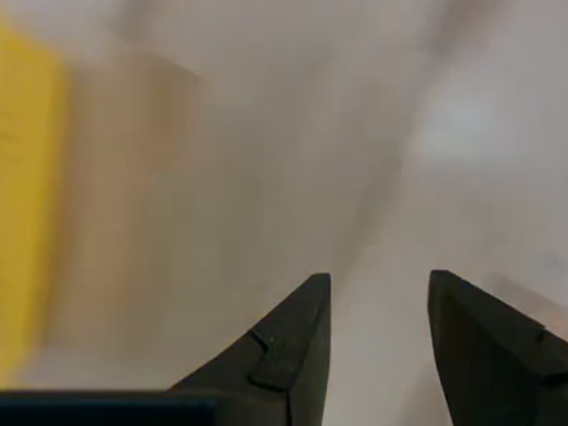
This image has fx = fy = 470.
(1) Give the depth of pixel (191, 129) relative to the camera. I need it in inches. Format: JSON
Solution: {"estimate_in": 7.5}
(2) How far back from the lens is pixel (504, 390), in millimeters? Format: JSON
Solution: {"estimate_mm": 65}
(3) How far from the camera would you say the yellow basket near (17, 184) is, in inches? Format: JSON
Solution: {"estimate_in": 6.8}
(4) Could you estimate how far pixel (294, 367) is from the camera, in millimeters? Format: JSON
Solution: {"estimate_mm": 64}
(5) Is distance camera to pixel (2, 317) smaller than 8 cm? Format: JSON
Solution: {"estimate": false}
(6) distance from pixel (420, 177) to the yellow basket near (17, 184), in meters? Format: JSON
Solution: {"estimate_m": 0.147}
